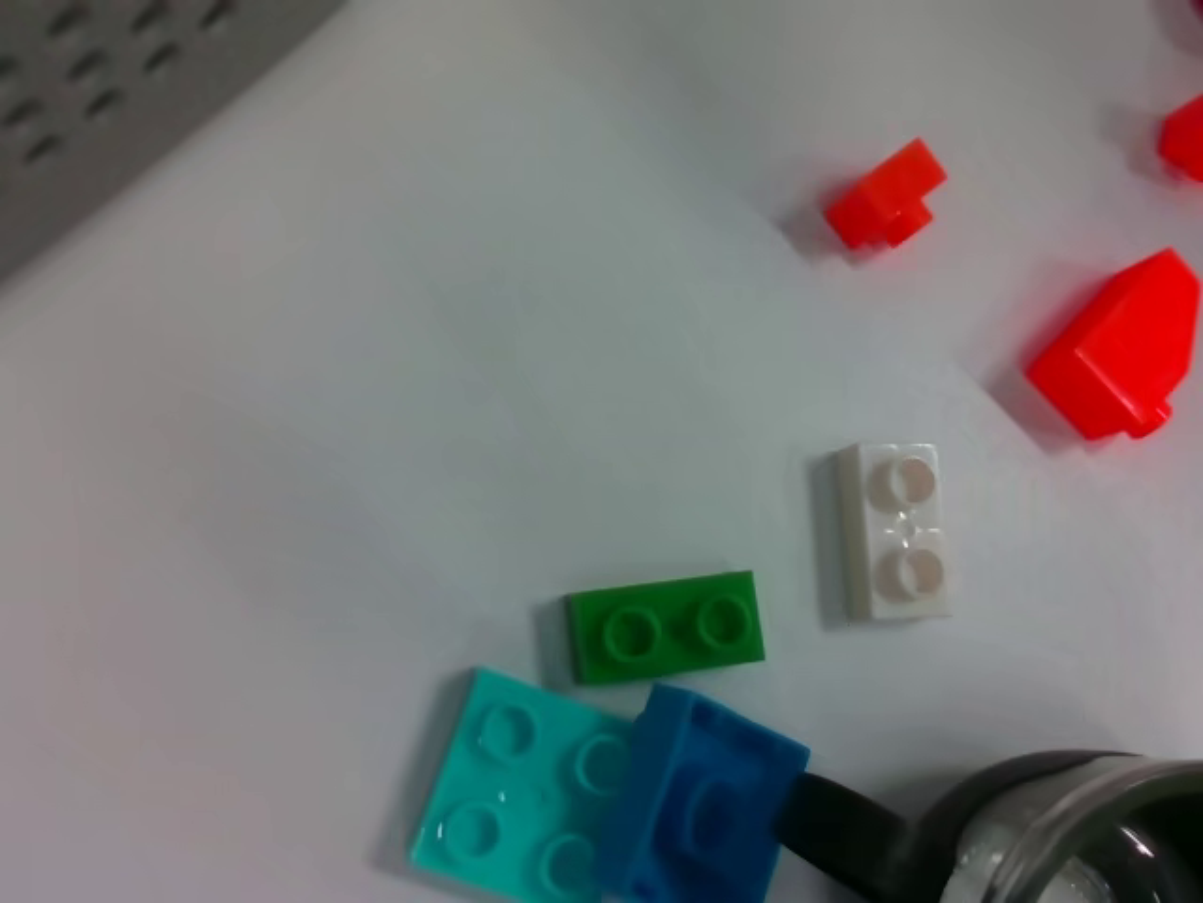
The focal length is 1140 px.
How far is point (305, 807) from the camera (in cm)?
18.2
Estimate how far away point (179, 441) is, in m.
0.19
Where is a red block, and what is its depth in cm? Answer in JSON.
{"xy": [1117, 362], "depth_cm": 21.0}
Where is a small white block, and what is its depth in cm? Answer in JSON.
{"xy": [888, 480], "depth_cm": 20.2}
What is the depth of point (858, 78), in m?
0.23
